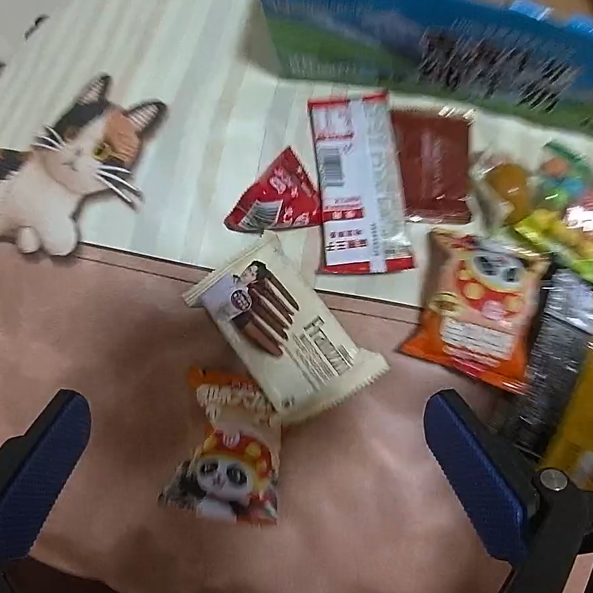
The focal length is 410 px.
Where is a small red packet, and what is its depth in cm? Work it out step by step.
Location: (283, 197)
Endpoints: (254, 183), (301, 226)
Size in pixels = sqrt((301 - 254)**2 + (226 - 183)**2) = 64 px
Actual size ~ 4.3 cm
Depth = focal length * actual size / size in pixels = 410 * 4.3 / 64 = 27.5 cm
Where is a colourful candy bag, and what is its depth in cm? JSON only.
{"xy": [479, 311], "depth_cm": 22.4}
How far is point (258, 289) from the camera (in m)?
0.255
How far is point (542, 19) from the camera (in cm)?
14.9
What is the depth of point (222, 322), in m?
0.255
